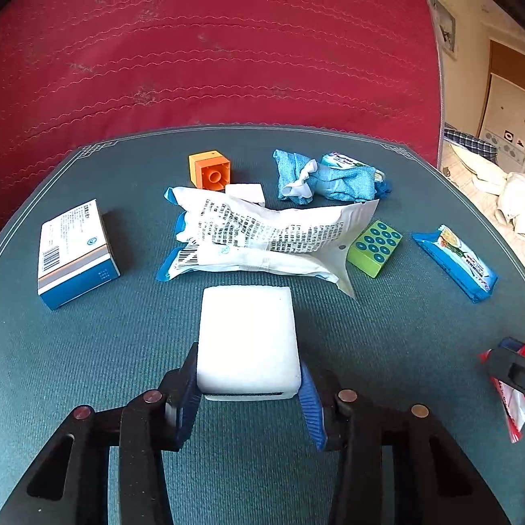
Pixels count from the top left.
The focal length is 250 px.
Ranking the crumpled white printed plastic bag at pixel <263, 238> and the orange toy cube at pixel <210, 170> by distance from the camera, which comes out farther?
the orange toy cube

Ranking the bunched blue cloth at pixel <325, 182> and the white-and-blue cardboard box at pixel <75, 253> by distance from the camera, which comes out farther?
the bunched blue cloth

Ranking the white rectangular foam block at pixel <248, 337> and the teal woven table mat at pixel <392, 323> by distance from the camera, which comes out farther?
the teal woven table mat

